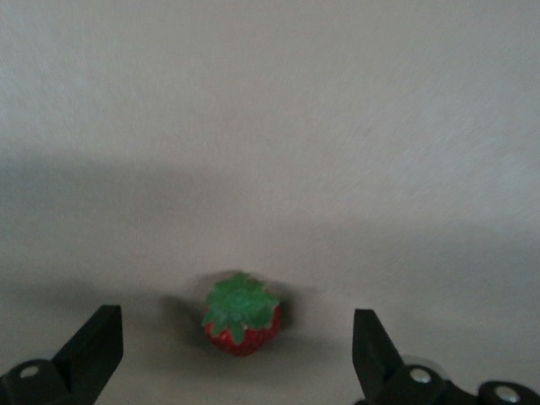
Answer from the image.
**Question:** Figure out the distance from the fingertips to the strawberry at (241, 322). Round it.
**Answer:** Estimated at 1cm.

